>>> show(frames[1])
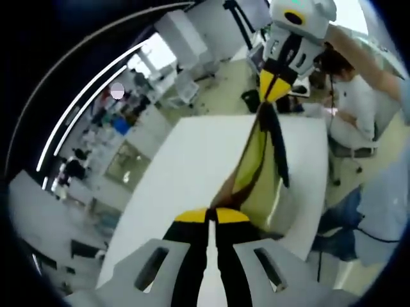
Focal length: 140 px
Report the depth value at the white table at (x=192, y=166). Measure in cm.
83 centimetres
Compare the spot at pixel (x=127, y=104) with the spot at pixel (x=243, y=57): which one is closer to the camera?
the spot at pixel (x=243, y=57)
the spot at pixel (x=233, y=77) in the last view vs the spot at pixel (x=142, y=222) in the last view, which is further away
the spot at pixel (x=233, y=77) in the last view
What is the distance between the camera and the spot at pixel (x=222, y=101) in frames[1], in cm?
261 centimetres
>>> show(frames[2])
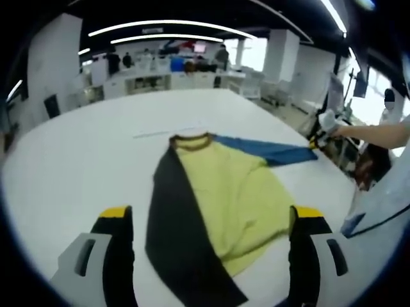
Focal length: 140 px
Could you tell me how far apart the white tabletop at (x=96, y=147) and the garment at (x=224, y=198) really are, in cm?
45 centimetres
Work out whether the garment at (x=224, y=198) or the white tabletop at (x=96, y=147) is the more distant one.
the white tabletop
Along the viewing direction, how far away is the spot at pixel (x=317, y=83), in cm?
287 centimetres
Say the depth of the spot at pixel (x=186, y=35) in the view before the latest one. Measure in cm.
288 centimetres
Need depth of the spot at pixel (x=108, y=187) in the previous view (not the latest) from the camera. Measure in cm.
174 centimetres
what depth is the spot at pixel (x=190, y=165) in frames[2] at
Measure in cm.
34 centimetres
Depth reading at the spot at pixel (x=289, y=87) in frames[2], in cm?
298 centimetres
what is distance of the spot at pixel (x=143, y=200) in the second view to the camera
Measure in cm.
25 centimetres
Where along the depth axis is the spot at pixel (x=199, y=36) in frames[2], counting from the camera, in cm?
479 centimetres
